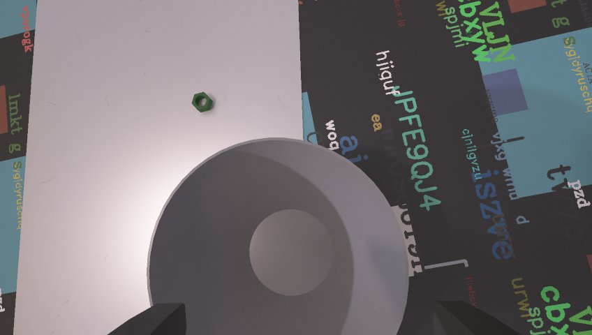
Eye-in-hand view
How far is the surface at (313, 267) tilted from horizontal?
0°
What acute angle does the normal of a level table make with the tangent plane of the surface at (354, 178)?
18°
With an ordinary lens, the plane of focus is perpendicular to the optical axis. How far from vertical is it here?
80°
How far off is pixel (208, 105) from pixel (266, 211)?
92 millimetres
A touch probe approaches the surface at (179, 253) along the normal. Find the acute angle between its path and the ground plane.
24°
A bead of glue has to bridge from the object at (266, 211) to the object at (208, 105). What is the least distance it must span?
76 millimetres
